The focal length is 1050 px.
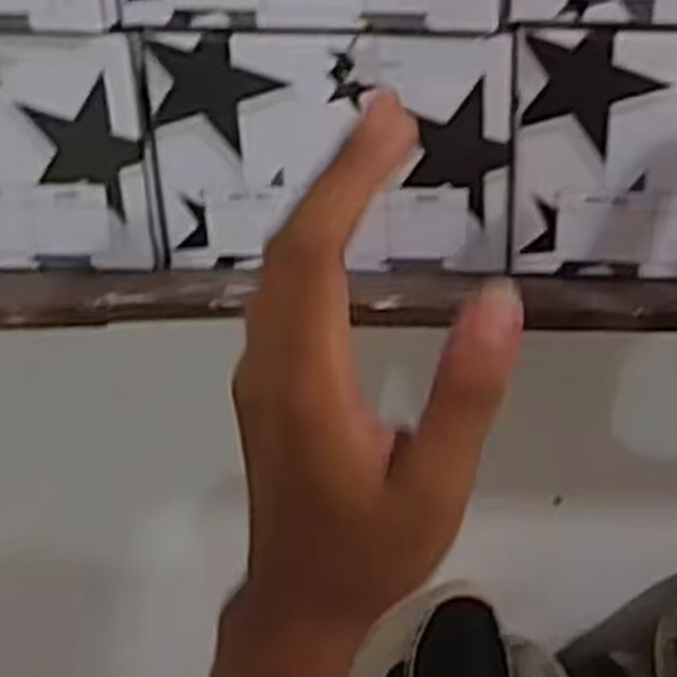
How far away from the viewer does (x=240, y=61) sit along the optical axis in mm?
415

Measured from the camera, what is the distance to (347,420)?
0.30 meters

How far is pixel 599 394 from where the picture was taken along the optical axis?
32.42 inches

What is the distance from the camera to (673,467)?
2.703 ft

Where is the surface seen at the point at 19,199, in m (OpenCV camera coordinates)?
(-0.132, -0.059, 0.453)

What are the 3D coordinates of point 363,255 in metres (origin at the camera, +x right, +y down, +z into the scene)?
(0.011, -0.035, 0.445)

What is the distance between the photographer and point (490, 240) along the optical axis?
17.00 inches

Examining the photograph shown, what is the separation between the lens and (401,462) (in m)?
0.30

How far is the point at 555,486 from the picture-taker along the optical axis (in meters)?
0.86

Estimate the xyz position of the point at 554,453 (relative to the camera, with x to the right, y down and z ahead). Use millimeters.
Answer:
(178, 94, 847)

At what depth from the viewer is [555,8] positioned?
1.253ft

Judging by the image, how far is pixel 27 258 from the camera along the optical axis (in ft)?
1.53
